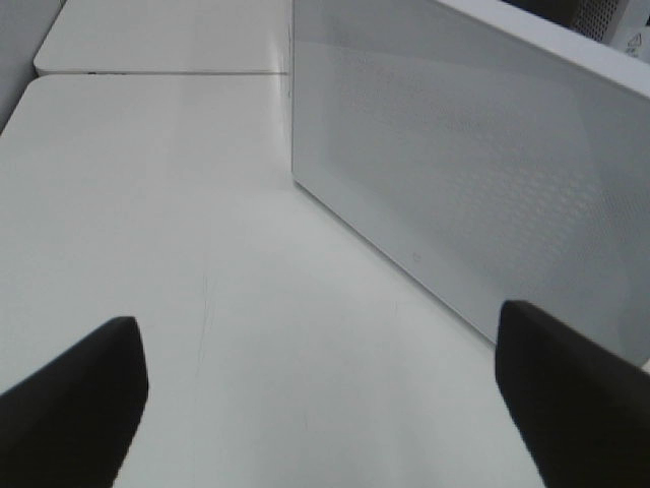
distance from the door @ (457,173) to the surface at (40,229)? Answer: 41.0 cm
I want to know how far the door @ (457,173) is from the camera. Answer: It's roughly 36.1 cm from the lens.
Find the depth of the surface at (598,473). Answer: The depth is 8.3 cm.
